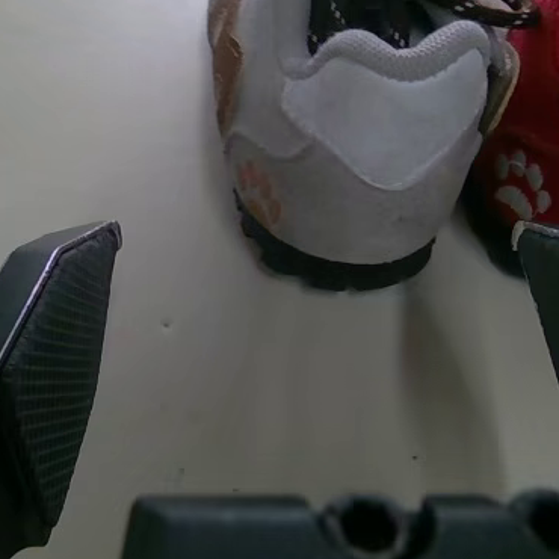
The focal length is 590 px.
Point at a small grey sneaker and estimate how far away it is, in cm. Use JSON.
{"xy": [366, 68], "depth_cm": 11.0}
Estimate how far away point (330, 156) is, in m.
0.117
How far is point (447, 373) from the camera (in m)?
0.131
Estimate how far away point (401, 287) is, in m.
0.146
